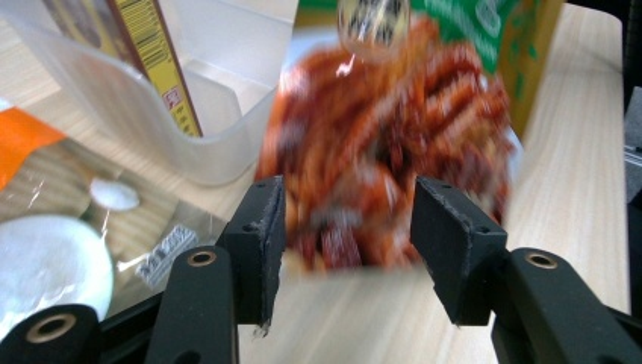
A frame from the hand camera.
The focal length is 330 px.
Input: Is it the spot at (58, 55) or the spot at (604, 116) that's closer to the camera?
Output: the spot at (58, 55)
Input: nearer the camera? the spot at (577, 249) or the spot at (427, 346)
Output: the spot at (427, 346)
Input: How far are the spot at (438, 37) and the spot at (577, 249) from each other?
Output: approximately 15.5 centimetres
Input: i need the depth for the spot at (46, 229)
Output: approximately 15.6 centimetres
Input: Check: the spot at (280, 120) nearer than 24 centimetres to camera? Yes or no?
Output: yes
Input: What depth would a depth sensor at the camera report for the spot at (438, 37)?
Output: approximately 14.8 centimetres
